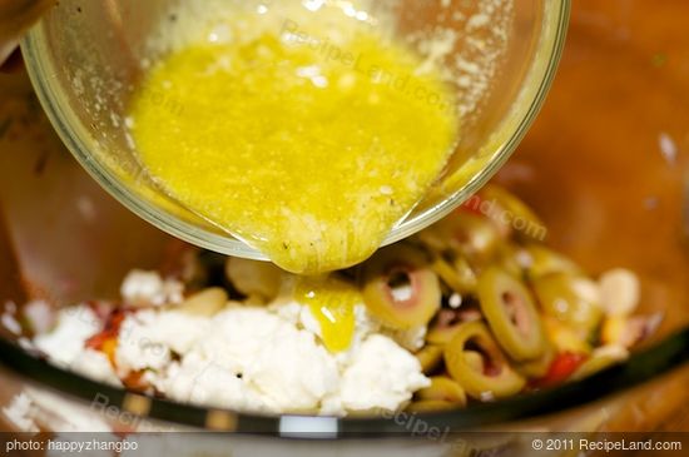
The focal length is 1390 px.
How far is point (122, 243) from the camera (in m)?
0.33
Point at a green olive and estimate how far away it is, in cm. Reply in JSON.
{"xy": [511, 314], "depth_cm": 30.8}
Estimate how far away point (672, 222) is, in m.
0.33
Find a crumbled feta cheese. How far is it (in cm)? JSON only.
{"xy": [256, 358], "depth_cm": 28.5}
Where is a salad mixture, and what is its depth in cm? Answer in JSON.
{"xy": [357, 326], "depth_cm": 29.0}
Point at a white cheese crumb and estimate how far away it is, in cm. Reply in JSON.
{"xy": [381, 376], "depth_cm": 28.5}
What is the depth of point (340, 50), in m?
0.31
